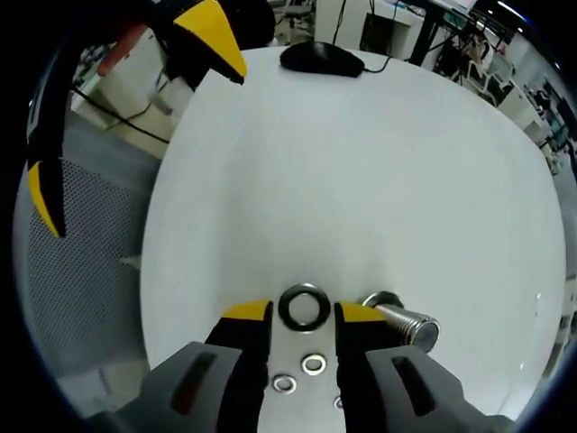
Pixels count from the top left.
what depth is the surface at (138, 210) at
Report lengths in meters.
Somewhere near 0.148 meters.

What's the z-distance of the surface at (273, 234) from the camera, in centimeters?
Estimated at 13.8 centimeters.

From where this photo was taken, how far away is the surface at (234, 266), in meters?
Somewhere near 0.133 meters.

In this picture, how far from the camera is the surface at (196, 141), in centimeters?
The camera is 16.8 centimeters from the surface at (196, 141).

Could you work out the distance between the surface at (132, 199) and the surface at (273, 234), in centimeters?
That's roughly 15.4 centimeters.

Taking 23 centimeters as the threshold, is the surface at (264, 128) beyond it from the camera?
No

